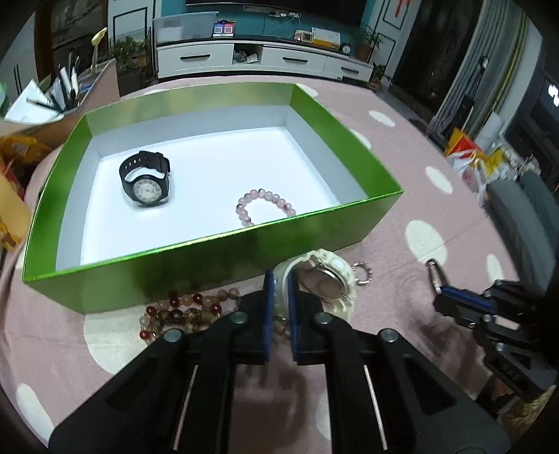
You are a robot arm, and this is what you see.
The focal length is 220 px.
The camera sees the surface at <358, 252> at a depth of 7.7 in.
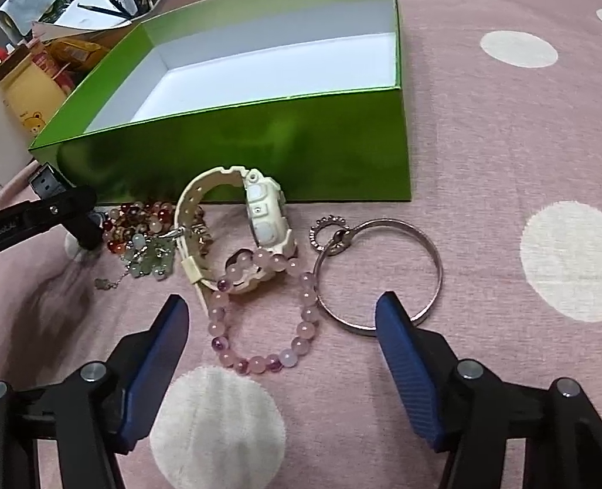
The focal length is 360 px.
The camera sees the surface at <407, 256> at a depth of 6.8 in.
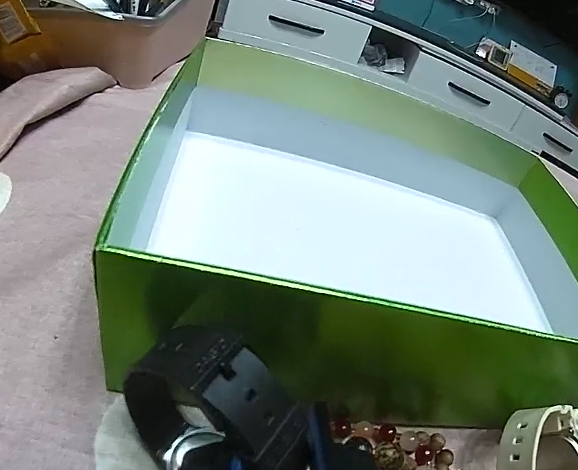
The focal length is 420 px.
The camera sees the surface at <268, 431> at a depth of 3.5 in.
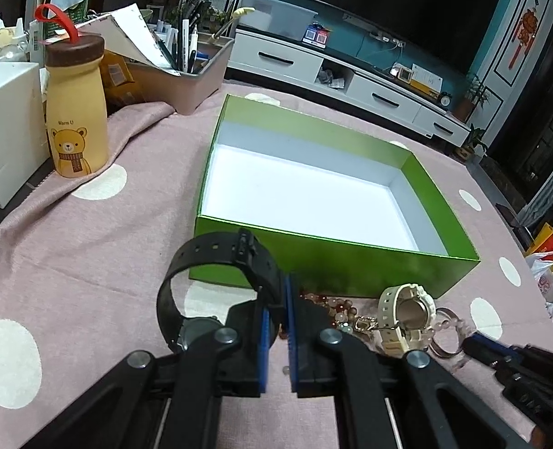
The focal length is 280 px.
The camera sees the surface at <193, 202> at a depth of 10.8 in.
